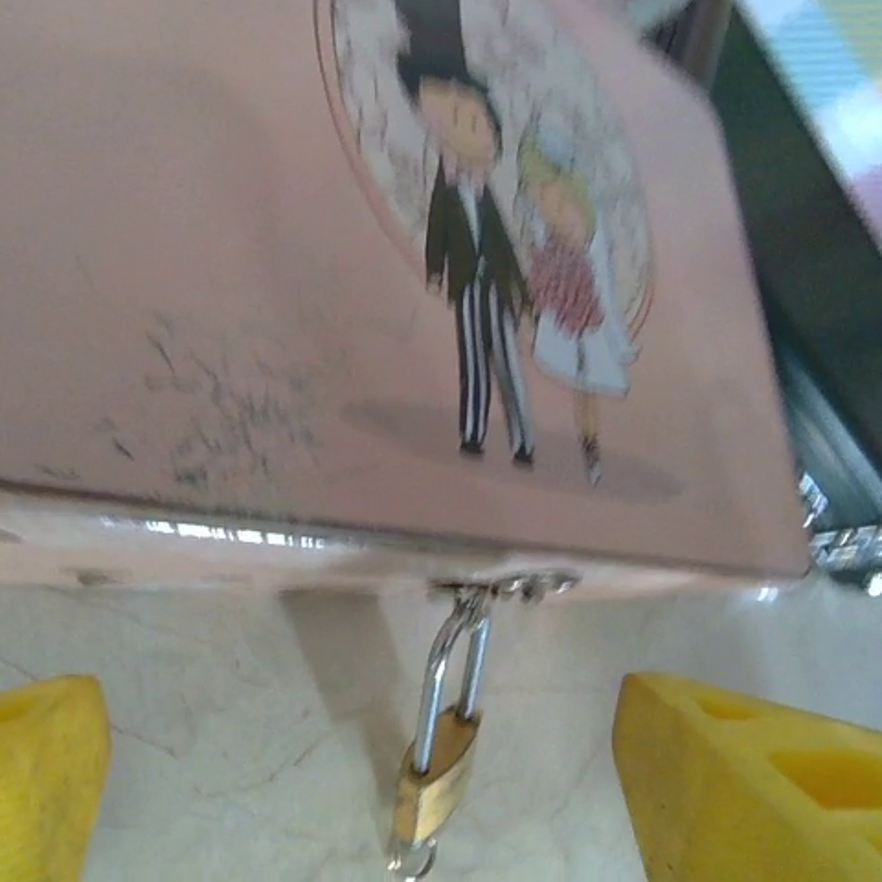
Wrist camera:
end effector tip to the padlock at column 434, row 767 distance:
4 in
